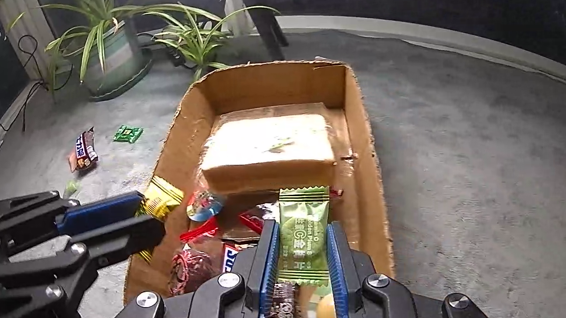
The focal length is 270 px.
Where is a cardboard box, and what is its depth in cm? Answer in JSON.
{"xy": [375, 164], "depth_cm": 18.6}
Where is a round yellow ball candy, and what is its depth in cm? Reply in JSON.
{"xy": [326, 314], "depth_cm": 16.1}
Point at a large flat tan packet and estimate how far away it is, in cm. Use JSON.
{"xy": [270, 151], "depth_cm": 21.0}
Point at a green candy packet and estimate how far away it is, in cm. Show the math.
Position in the image: (302, 234)
Edge pixels: (303, 187), (303, 284)
Span in the image = 284 − 187 = 97 px
True span ≈ 4.6 cm
Depth = focal length × true span ÷ span in the image = 270 × 4.6 ÷ 97 = 12.8 cm
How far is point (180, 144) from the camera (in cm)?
23.9
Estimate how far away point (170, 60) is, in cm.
43.4
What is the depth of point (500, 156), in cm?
25.4
